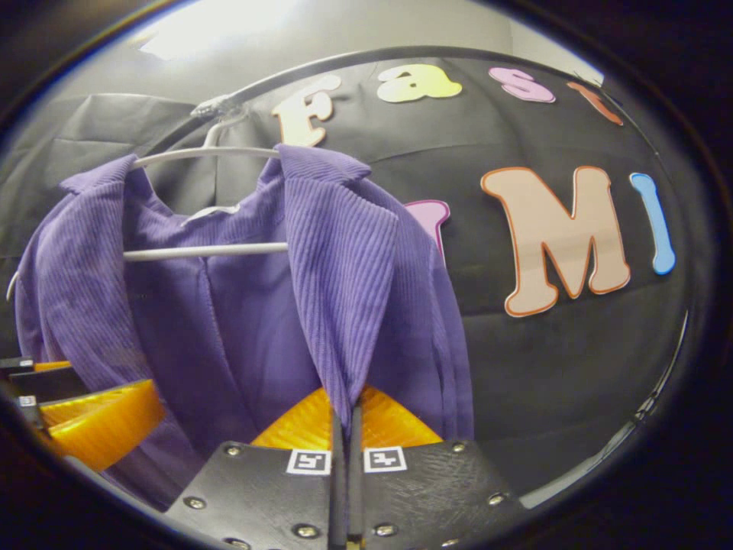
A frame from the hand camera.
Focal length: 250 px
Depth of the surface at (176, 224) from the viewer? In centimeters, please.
14.8
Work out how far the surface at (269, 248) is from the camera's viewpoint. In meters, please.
0.157
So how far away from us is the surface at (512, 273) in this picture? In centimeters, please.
38.2
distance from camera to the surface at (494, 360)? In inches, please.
15.3
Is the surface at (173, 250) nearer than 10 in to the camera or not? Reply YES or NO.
YES
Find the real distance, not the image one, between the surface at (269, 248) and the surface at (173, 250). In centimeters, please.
6.8
